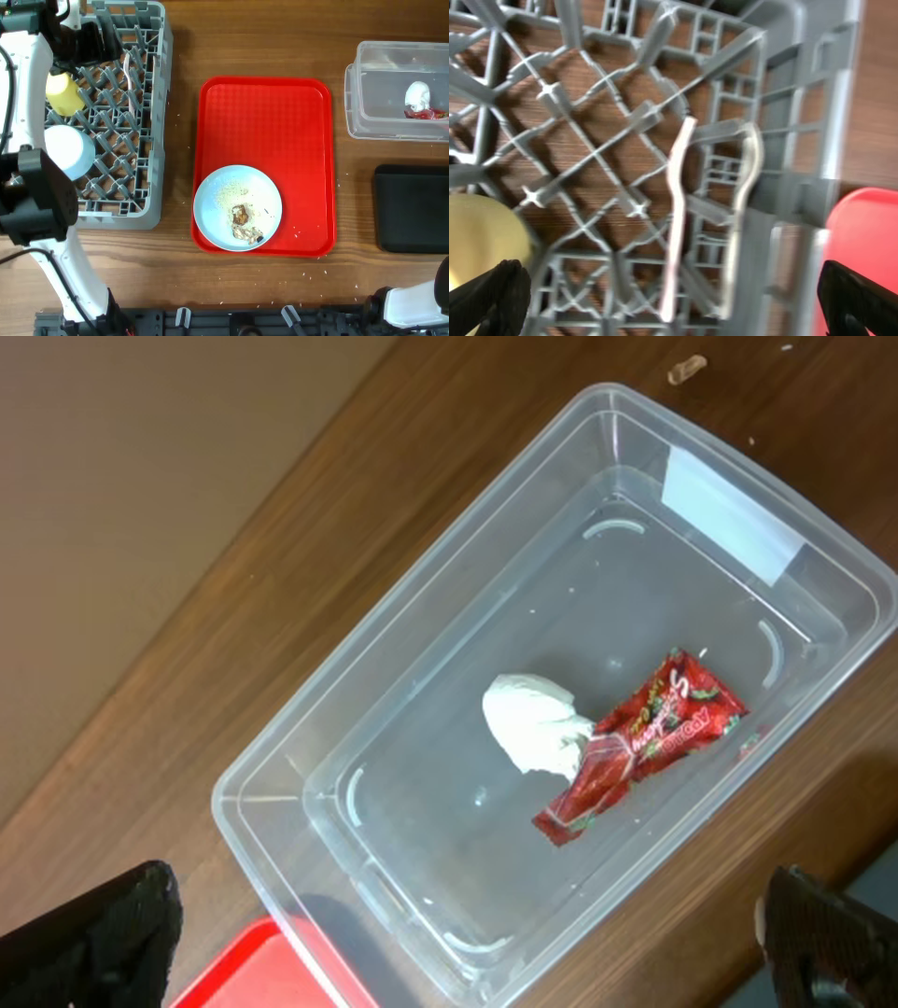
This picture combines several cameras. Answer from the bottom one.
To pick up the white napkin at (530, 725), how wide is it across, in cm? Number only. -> 6.3
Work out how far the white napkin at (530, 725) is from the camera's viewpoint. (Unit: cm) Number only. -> 35.0
